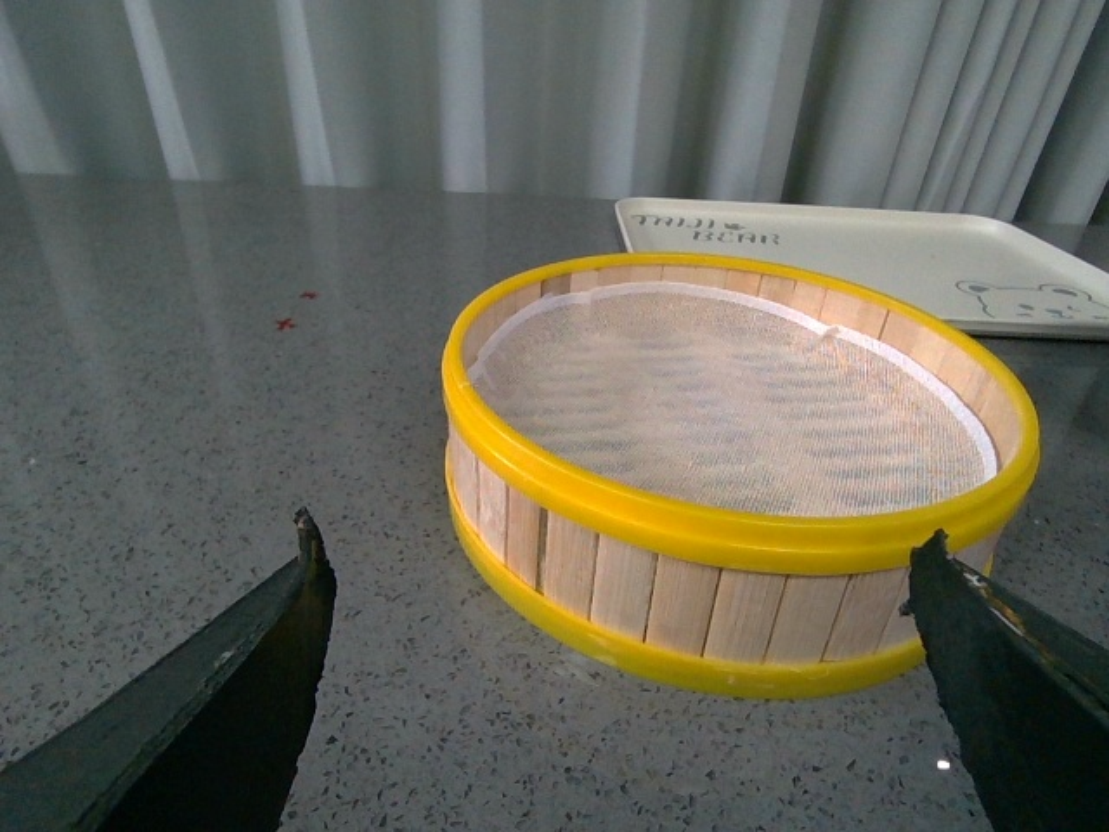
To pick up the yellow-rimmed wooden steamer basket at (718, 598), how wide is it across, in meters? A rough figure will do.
0.17 m
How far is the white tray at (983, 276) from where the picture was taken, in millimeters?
567 mm
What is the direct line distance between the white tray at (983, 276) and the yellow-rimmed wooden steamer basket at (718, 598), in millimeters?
517 mm
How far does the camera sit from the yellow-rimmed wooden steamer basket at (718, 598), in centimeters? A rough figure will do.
19 cm
